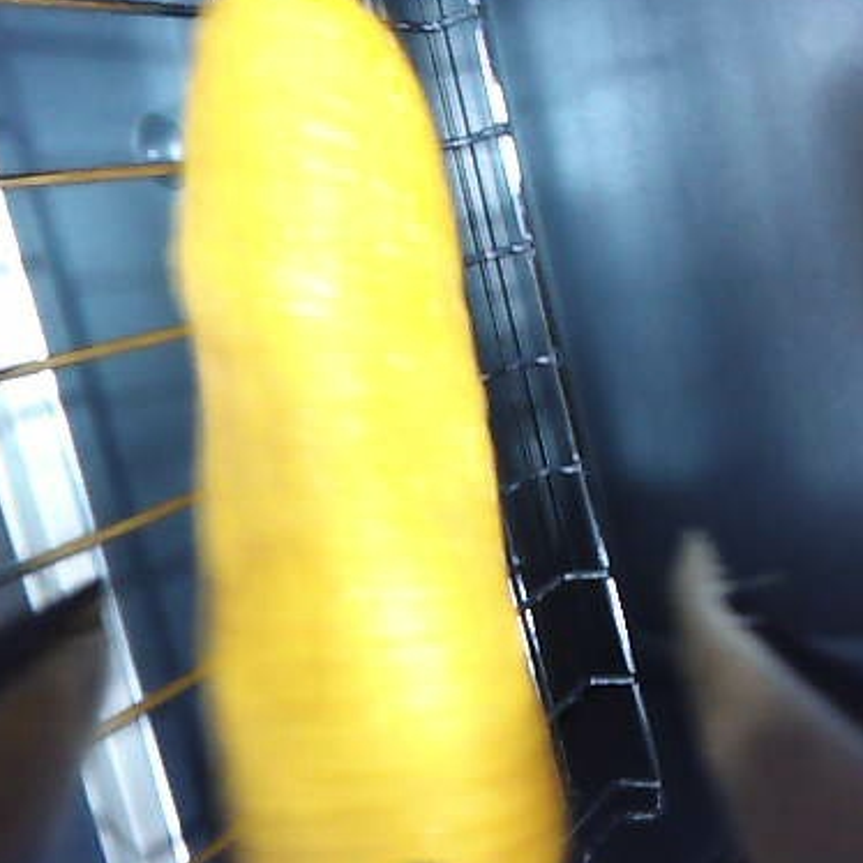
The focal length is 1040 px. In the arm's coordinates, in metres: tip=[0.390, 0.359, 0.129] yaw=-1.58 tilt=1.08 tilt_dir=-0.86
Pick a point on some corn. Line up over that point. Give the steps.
Corn: pixel (354, 550)
Spot straight below the gripper: (405, 605)
Gap right in the picture ≈ -0.013 m
Gap up in the picture ≈ 0.006 m
Picture right, in the arm's axes = (cos(yaw), sin(yaw)) = (cos(-1.58), sin(-1.58)) = (-0.009, -1.000)
Picture up, in the arm's axes = (-sin(yaw), cos(yaw)) = (1.000, -0.009)
Move = gap right × picture right + gap up × picture up = -0.013 × (-0.009, -1.000) + 0.006 × (1.000, -0.009) = (0.006, 0.013) m
New position = tip + move = (0.390, 0.359) + (0.006, 0.013) = (0.396, 0.372) m
Length of the move = √(0.006² + 0.013²) = 0.014 m
Lined up already (within 0.02 m)? 0.014 < 0.02, so yes
